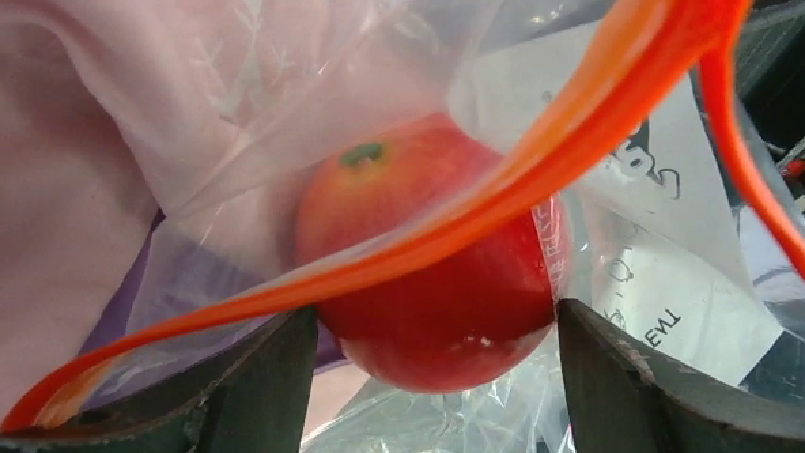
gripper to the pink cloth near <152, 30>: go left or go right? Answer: left
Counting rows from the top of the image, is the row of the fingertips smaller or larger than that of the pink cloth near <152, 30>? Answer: larger
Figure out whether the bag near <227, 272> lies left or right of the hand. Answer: left
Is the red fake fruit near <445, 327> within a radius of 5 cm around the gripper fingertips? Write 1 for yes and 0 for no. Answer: 1
